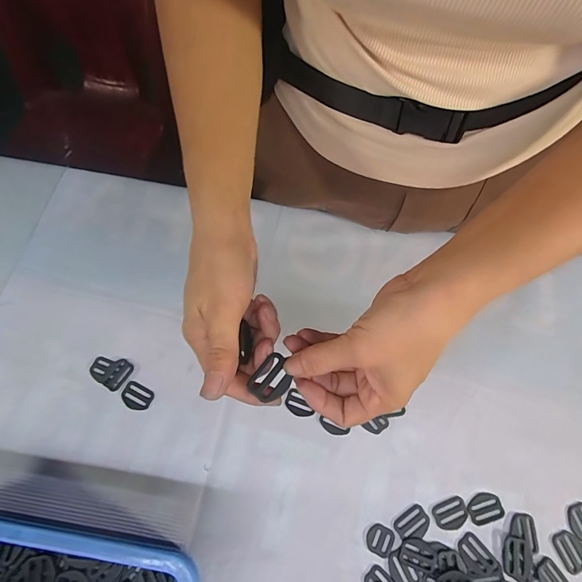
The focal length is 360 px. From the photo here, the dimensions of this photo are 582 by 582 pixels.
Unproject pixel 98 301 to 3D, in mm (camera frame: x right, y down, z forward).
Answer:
(-222, 12, 419)

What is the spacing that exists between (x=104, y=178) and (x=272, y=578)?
477 millimetres

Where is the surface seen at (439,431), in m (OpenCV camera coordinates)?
(0.151, 0.143, 0.371)

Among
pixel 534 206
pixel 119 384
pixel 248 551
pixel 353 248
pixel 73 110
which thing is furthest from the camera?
pixel 73 110

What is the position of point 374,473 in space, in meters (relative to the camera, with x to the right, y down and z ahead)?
(0.082, 0.179, 0.356)

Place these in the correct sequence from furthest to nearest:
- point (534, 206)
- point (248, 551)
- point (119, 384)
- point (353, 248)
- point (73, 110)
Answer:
point (73, 110), point (353, 248), point (119, 384), point (248, 551), point (534, 206)

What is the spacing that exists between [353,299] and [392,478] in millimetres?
185

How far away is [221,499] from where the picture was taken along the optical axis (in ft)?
1.133

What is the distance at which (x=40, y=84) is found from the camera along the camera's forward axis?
2.655ft

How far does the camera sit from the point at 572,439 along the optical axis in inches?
14.66

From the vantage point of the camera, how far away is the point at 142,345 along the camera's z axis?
39.9 centimetres

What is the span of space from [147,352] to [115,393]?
5.1cm

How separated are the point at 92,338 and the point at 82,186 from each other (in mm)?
200

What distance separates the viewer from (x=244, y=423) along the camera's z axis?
0.372 meters

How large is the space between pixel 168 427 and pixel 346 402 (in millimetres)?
213

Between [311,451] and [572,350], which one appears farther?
[572,350]

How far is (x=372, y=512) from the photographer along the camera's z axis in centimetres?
34.5

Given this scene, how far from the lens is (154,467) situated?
356 mm

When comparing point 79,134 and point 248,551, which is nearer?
point 248,551

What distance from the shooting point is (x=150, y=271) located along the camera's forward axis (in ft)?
1.424

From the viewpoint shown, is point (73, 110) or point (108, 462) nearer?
point (108, 462)

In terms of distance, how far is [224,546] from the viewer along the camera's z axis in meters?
0.332

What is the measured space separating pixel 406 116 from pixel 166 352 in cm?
32.1
